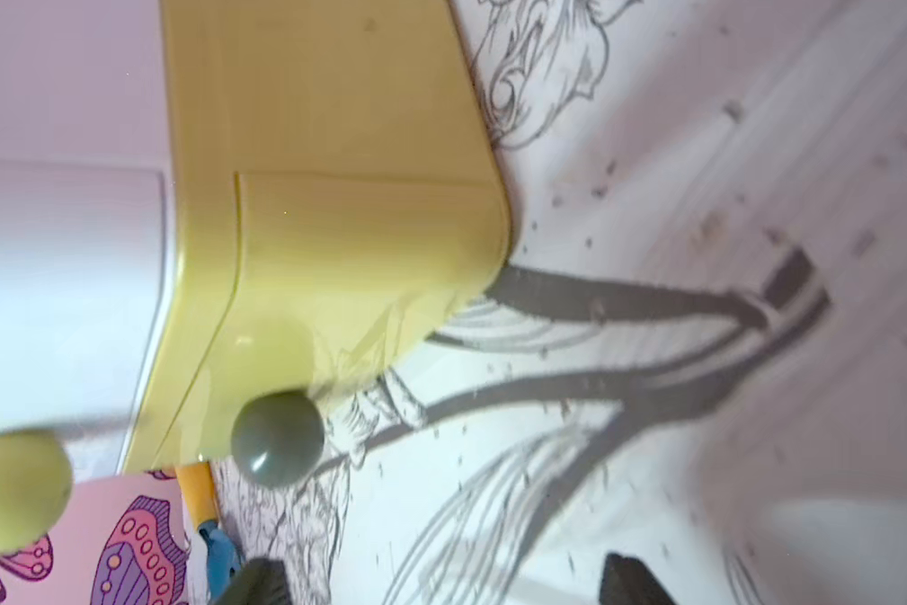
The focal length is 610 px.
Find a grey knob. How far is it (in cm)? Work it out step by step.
Position in the image: (274, 438)
Endpoints: (231, 440), (324, 440)
Size in the image = 324 - 231 = 93 px
Real size ≈ 2.8 cm
Depth = focal length × real size / size in the image = 610 × 2.8 / 93 = 18.4 cm
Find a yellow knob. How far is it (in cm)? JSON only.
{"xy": [0, 487], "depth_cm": 15.0}
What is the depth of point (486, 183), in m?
0.14
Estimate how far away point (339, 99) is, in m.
0.13
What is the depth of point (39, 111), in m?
0.10
